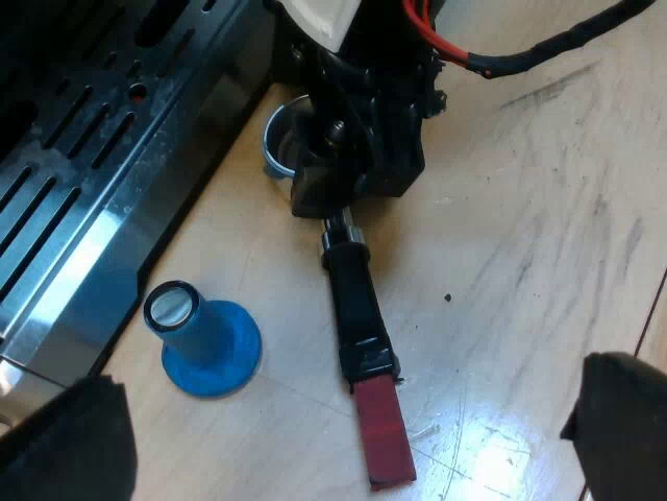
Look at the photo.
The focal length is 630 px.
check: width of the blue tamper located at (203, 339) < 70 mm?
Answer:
Yes
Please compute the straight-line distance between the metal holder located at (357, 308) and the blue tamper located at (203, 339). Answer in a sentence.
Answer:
The distance separating the metal holder located at (357, 308) and the blue tamper located at (203, 339) is roughly 75 mm.
